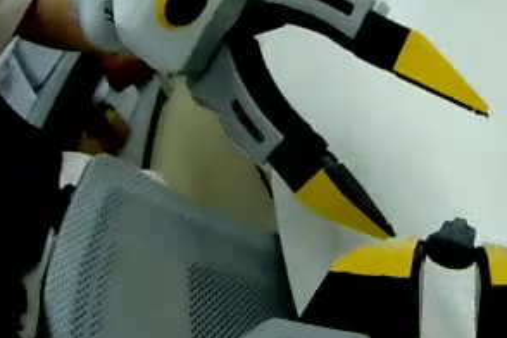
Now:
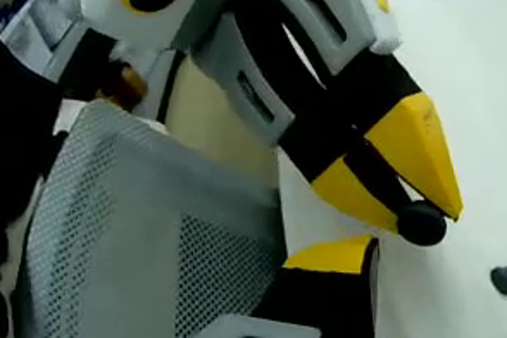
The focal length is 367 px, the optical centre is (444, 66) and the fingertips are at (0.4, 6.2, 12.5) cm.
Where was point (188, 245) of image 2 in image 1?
[197, 291]
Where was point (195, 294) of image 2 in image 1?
[209, 335]
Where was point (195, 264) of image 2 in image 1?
[205, 309]
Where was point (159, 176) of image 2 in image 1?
[165, 228]
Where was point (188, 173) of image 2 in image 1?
[192, 222]
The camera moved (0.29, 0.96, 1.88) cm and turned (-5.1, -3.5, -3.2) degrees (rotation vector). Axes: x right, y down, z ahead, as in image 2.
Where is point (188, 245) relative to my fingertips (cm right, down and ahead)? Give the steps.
Match in image 1: (197, 291)
Lens distortion: too large to triangulate
Estimated depth ≈ 17.4 cm
Right of the camera ≈ -16.6 cm
Down from the camera ≈ 11.6 cm
From the fingertips = (right, down, depth) - fingertips = (-16.6, 11.6, 17.4) - (0.4, 6.2, 12.5) = (-17.0, 5.4, 4.9) cm
Between the fingers? no
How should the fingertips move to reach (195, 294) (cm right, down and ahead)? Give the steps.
Match in image 1: (209, 335)
Lens distortion: too large to triangulate
Estimated depth ≈ 15.7 cm
Right of the camera ≈ -15.7 cm
Down from the camera ≈ 14.3 cm
From the fingertips = (right, down, depth) - fingertips = (-15.7, 14.3, 15.7) - (0.4, 6.2, 12.5) = (-16.1, 8.1, 3.2) cm
Between the fingers? no
